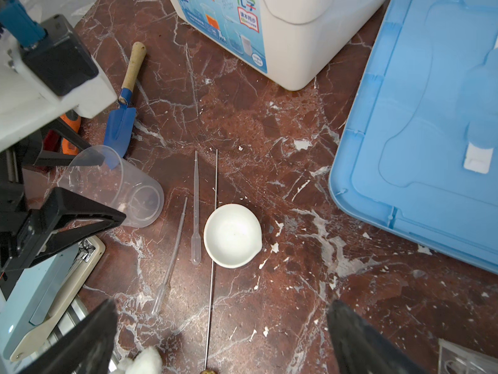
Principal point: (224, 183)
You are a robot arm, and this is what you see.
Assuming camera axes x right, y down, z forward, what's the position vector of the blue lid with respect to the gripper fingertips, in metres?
(0.220, -0.068, 0.124)

